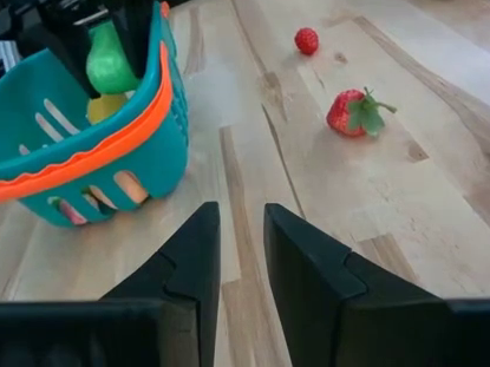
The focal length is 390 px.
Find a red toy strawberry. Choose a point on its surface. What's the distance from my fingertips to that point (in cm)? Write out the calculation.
Where the fingertips would meet: at (252, 219), depth ≈ 10.9 cm
Red toy strawberry: at (353, 118), depth ≈ 26.7 cm
Forward = object depth - fingertip depth = 26.7 - 10.9 = 15.8 cm
Right of the fingertips ≈ 8.6 cm
Down from the fingertips ≈ -4.3 cm
Distance = sqrt(forward^2 + right^2 + down^2) = sqrt(15.8^2 + 8.6^2 + (-4.3)^2) = 18.5 cm
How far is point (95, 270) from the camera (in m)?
0.278
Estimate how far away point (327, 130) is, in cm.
29.8
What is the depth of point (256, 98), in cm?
36.8
